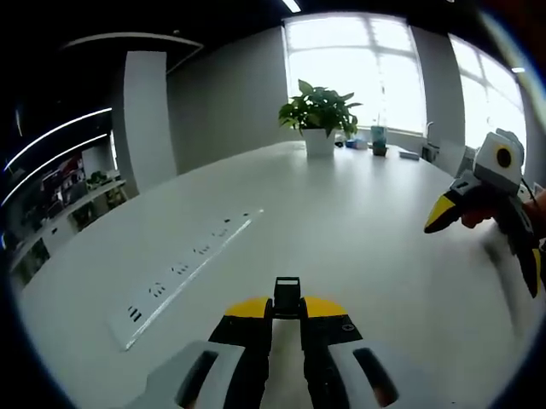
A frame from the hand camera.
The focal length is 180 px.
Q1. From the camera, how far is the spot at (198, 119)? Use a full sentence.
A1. In this image, the depth of the spot at (198, 119) is roughly 246.3 cm.

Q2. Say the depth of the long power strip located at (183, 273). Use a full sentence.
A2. The long power strip located at (183, 273) has a depth from the camera of 18.5 cm.

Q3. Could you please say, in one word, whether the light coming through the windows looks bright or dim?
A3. Bright

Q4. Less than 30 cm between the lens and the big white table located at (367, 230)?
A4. Yep

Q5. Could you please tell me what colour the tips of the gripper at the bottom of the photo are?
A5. Yellow and black

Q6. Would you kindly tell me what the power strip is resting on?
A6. The power strip is resting on the table.

